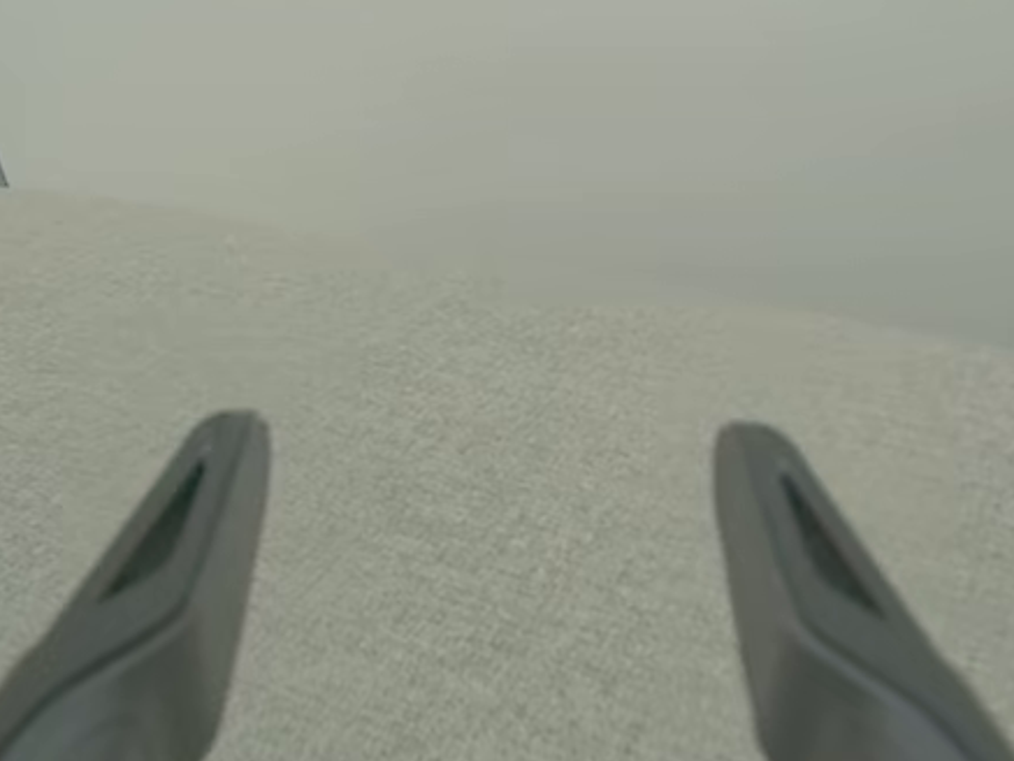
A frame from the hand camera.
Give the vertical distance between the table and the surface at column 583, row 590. 0 millimeters.
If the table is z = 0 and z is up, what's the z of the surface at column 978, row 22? 19 millimeters.
